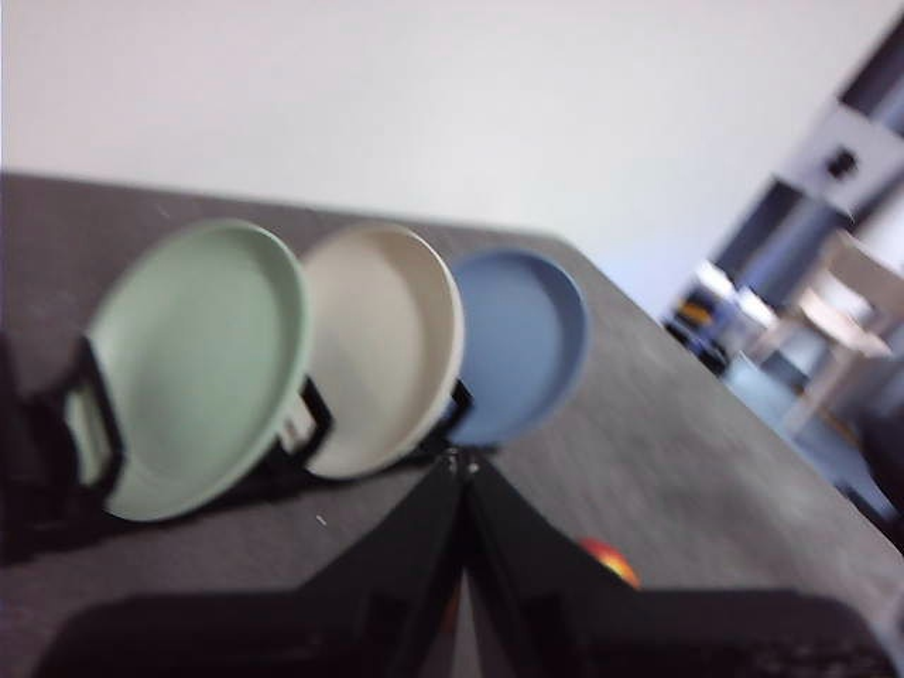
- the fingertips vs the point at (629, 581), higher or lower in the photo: higher
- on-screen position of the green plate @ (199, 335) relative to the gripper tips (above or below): above
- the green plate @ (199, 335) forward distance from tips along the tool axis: 29.8 centimeters
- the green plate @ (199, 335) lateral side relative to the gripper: left
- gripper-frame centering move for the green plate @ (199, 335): left: 17.9 centimeters; down: 8.0 centimeters
